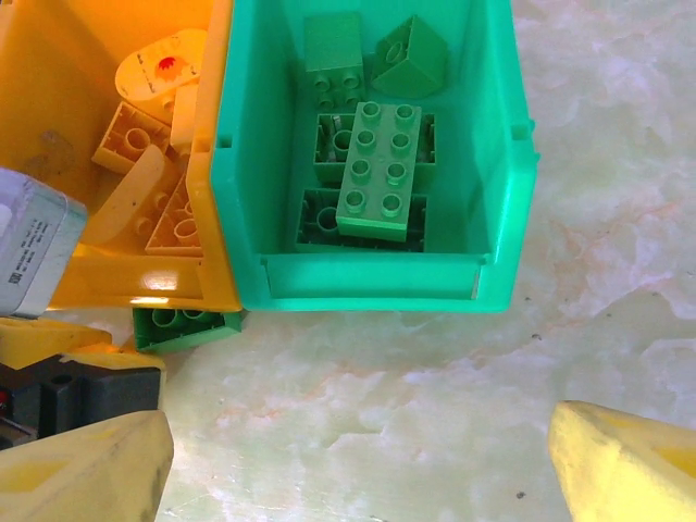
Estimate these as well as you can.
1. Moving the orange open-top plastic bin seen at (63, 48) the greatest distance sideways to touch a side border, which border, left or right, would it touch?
Right.
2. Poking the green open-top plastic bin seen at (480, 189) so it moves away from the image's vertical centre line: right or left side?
Left.
